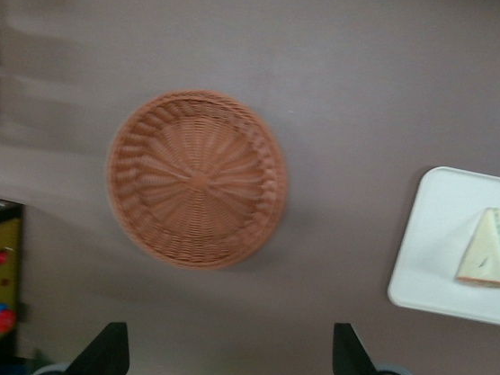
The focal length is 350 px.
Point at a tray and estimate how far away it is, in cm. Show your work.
Location: (453, 196)
Edges: (465, 317), (491, 176)
Span in pixels = √((491 - 465)² + (317 - 176)²) = 143 px
Physical span ≈ 26.8 cm
Distance = focal length × physical span / span in pixels = 350 × 26.8 / 143 = 65.6 cm
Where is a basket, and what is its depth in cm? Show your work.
Location: (198, 180)
Edges: (108, 179), (286, 179)
Span in pixels = 286 - 108 = 178 px
Physical span ≈ 29.0 cm
Distance = focal length × physical span / span in pixels = 350 × 29.0 / 178 = 57.0 cm
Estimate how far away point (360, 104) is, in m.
0.579
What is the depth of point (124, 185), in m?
0.589
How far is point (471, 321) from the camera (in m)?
0.665
